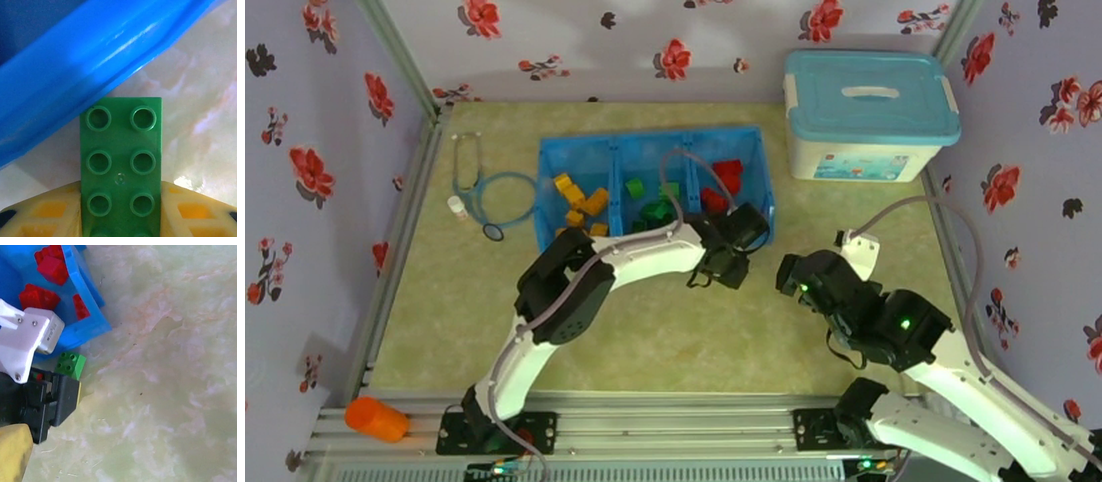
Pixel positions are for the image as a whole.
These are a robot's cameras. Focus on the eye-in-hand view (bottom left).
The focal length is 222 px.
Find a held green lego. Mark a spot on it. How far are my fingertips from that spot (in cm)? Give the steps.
Where the fingertips would meet: at (140, 432), depth: about 9.3 cm
Held green lego: at (70, 363), depth: about 30.8 cm
Ahead = object depth - fingertip depth = 30.8 - 9.3 = 21.5 cm
Right of the fingertips: about -9.2 cm
Down from the fingertips: about -1.1 cm
Straight-line distance = sqrt(ahead^2 + right^2 + down^2) = sqrt(21.5^2 + (-9.2)^2 + (-1.1)^2) = 23.4 cm
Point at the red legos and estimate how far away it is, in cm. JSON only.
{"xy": [50, 259], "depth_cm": 37.3}
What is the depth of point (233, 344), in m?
0.289
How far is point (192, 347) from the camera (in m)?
0.301
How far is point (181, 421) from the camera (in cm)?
27.2
